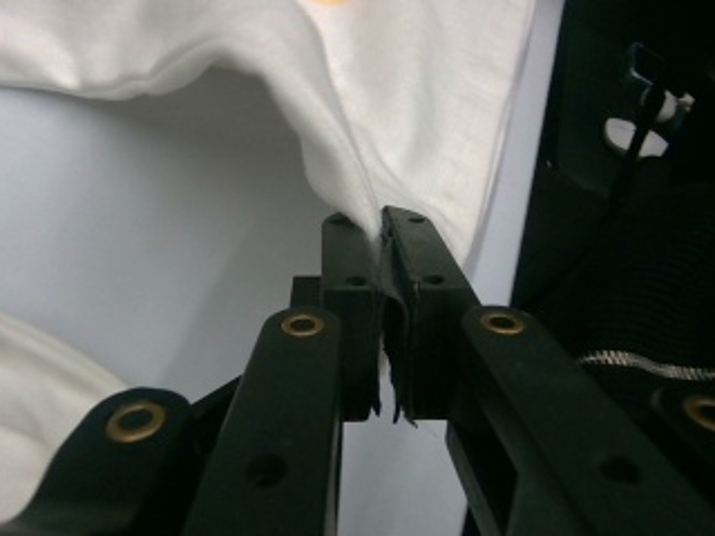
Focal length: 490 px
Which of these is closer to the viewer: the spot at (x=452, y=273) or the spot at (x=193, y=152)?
I'd say the spot at (x=452, y=273).
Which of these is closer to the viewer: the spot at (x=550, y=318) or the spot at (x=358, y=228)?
I'd say the spot at (x=358, y=228).
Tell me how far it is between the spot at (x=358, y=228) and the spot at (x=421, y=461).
Best guess: 0.070 m.
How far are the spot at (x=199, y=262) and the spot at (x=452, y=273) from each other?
That's roughly 0.082 m.
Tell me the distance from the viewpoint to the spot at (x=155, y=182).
0.149 m from the camera.
